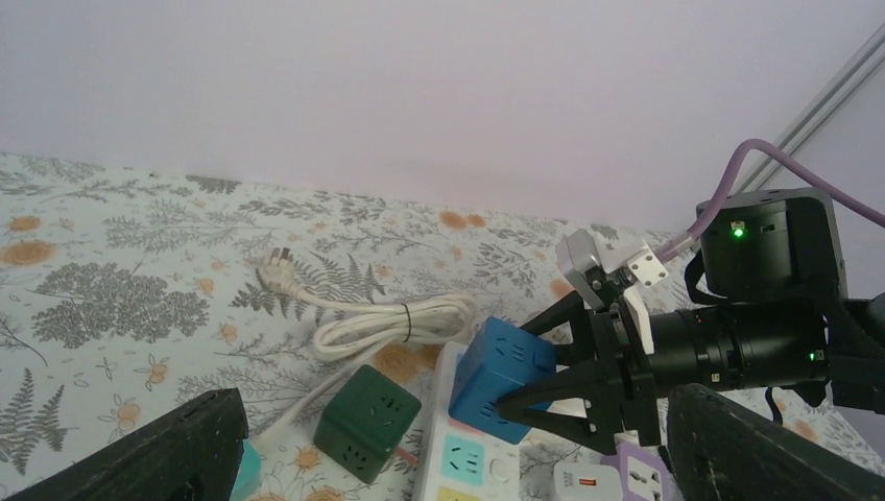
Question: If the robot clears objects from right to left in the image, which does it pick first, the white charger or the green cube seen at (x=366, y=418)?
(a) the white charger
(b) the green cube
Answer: (a)

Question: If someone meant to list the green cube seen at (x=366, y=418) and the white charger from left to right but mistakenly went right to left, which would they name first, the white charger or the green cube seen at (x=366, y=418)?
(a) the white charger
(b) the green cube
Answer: (a)

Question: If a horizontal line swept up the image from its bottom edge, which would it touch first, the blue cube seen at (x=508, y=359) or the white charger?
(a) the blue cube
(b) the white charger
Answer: (b)

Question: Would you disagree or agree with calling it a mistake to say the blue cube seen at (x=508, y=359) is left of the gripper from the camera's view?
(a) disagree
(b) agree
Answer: (b)

